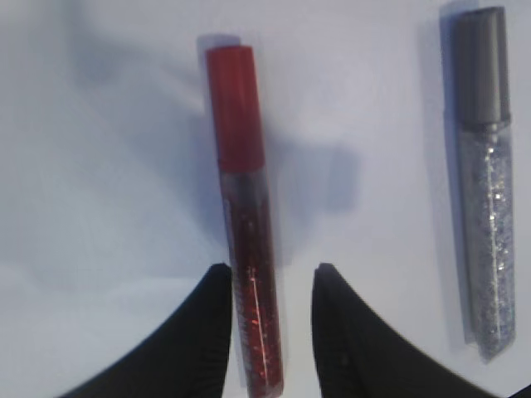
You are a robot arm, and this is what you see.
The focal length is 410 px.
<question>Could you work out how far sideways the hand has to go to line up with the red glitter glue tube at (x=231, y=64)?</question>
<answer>Left 1.1 cm</answer>
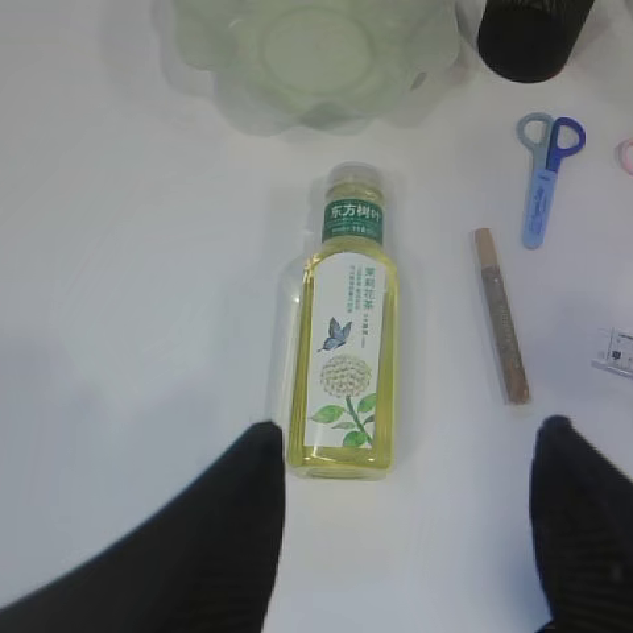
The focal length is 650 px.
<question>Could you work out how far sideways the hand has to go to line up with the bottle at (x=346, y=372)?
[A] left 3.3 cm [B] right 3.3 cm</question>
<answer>A</answer>
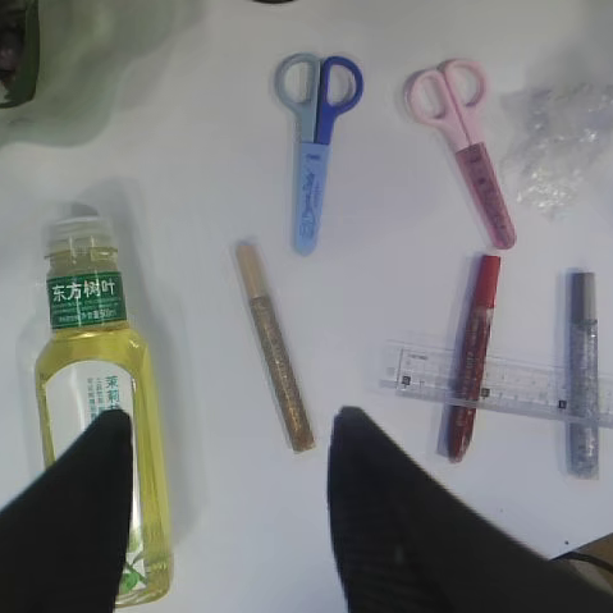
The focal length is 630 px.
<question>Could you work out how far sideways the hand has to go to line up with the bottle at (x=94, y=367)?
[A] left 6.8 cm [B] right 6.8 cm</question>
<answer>A</answer>
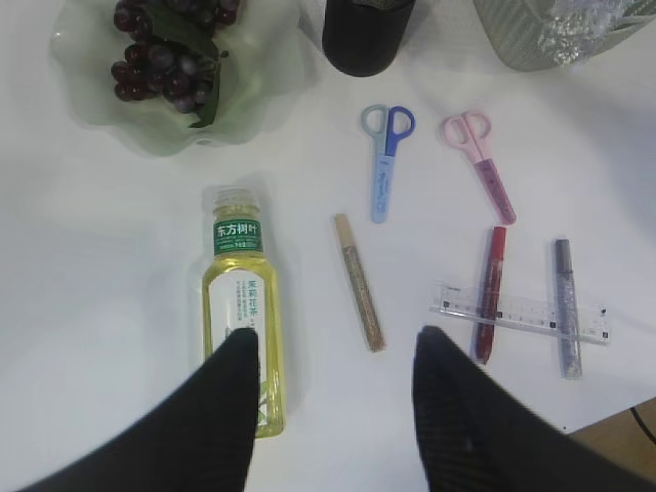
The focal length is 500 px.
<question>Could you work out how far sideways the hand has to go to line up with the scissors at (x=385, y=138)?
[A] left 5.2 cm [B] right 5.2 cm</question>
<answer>B</answer>
